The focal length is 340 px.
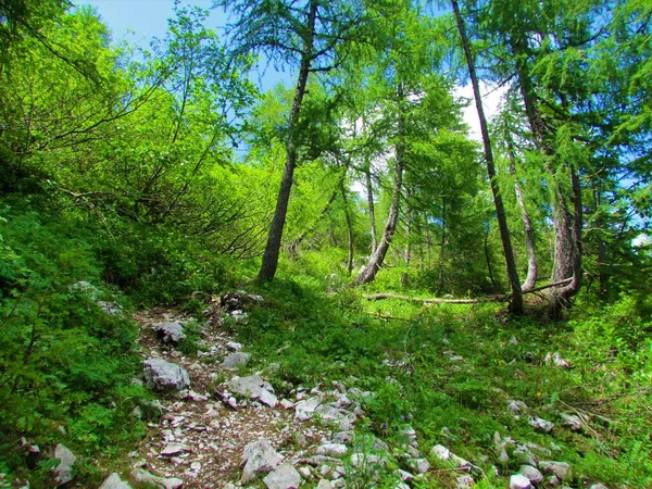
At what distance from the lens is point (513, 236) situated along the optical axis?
1702cm

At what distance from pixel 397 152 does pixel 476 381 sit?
11.0 meters

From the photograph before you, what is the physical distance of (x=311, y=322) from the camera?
738 cm

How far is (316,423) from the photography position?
3805 mm

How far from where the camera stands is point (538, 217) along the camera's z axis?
11906mm

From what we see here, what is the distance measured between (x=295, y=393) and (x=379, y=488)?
6.64 ft

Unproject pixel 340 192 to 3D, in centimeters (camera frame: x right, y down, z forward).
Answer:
(79, -280, 1844)

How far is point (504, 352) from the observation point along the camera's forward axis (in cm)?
705

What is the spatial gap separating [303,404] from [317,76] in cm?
832

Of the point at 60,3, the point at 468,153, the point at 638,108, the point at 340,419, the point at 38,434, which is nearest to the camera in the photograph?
the point at 38,434

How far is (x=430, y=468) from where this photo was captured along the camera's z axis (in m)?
3.19

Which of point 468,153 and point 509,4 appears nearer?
point 509,4

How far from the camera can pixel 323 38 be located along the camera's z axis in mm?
8625

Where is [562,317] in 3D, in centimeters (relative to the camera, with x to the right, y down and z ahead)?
(617, 192, 889)

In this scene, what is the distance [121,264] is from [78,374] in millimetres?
3656

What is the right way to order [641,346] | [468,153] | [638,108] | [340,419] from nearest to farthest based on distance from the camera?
1. [340,419]
2. [641,346]
3. [638,108]
4. [468,153]

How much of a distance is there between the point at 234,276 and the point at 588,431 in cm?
737

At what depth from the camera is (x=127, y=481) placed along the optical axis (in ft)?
8.23

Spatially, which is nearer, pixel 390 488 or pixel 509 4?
pixel 390 488

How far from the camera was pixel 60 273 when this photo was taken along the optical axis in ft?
11.5

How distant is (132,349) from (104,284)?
2.11 metres

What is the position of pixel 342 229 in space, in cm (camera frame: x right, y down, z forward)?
(115, -100, 2328)

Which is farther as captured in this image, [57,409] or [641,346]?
[641,346]
